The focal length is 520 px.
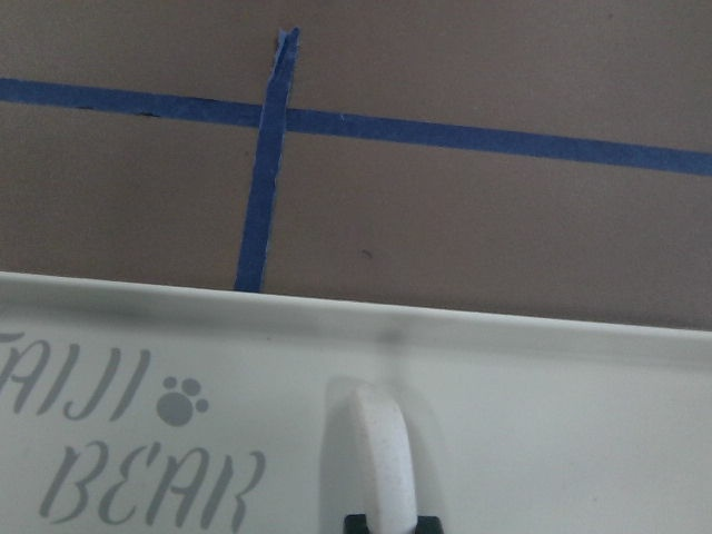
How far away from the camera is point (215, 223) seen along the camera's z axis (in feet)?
0.62

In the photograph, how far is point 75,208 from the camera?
188 millimetres

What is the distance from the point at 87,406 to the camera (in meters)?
0.17

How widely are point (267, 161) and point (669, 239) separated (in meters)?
0.15

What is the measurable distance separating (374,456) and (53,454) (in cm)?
10.1

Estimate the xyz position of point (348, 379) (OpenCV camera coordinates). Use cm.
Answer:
(-0.3, 3.7, 17.4)

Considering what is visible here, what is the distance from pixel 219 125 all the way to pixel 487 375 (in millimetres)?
136

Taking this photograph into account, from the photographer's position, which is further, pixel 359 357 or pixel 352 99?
pixel 352 99

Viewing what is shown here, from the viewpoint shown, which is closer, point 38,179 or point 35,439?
point 35,439

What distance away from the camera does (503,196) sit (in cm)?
19.7

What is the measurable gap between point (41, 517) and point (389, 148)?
0.556 ft

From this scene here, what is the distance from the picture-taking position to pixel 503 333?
0.580ft

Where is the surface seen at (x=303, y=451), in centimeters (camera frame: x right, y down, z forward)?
(-1.7, 5.9, 16.7)

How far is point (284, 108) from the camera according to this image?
0.20 m

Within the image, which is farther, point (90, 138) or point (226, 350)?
point (90, 138)

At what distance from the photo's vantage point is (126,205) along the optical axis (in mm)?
189

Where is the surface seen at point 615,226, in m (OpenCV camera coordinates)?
(0.098, -0.017, 0.196)

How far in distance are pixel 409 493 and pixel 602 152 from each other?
14.8 centimetres

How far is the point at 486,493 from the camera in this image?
0.17m

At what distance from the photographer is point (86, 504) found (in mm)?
159

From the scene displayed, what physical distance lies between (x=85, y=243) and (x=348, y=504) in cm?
12.8
